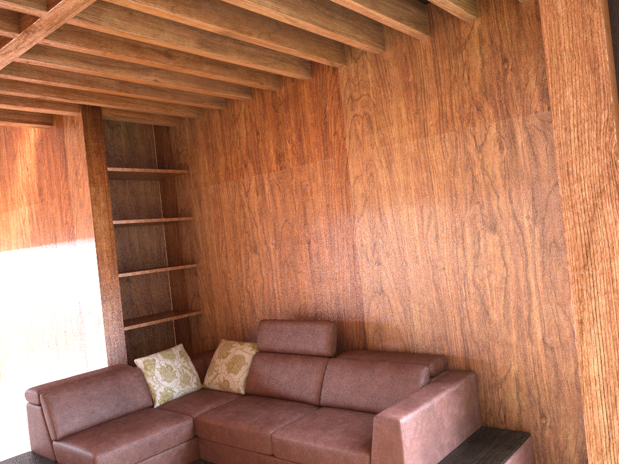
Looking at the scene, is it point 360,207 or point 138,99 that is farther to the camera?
point 138,99

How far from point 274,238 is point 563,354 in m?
1.98

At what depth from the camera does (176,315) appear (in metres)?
4.19

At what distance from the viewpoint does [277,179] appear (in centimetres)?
369

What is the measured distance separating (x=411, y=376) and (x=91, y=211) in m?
2.40

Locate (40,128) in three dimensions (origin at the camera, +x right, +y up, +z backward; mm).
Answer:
(-2066, 793, -3981)

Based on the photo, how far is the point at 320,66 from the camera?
3393mm

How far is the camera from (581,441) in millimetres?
2546

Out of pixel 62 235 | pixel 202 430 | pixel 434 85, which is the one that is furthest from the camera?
pixel 62 235

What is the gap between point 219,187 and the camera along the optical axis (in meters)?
4.08

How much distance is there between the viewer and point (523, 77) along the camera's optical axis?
8.55 ft

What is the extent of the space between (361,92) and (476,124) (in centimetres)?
76

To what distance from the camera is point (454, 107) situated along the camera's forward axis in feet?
9.33

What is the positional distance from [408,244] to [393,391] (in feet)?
2.70

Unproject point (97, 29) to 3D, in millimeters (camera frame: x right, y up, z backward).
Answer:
(-982, 913, -2385)

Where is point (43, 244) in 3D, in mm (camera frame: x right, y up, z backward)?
(-2145, -73, -4180)

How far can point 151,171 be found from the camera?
4.05m

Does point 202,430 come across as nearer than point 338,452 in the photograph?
No

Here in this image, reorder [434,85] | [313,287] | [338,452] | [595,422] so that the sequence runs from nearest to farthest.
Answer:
[595,422], [338,452], [434,85], [313,287]

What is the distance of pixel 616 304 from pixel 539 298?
1803mm

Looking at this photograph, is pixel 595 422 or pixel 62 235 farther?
pixel 62 235

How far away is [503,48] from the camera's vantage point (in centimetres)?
266

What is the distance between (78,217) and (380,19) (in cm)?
250
